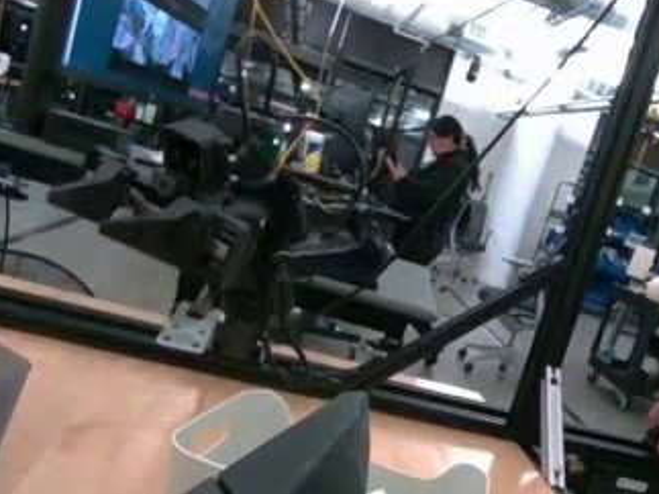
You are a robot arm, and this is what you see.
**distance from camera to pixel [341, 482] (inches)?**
around 3.4 inches

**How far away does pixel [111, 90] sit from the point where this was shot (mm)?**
around 1220 millimetres

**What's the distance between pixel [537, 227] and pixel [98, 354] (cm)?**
around 395.4 centimetres

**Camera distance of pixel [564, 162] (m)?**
around 4.251 metres

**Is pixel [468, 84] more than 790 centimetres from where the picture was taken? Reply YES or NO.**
NO

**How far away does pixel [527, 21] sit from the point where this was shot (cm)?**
around 456.4 centimetres

